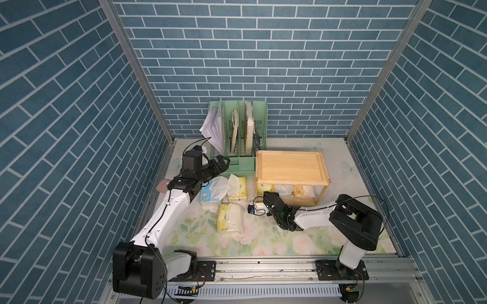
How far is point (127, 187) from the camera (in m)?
0.838
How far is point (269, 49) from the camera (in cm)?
84.7
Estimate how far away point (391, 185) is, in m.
0.900
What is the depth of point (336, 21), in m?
0.767
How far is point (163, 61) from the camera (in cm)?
88.4
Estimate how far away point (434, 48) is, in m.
0.688
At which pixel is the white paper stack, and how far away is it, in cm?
(212, 127), 92.3 cm
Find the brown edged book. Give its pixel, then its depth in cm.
(235, 127), 101.1 cm
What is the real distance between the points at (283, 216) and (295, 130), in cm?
67.7
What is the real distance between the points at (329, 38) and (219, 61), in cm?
50.2
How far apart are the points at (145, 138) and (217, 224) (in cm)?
59.5
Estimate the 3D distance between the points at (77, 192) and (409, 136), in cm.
126.0
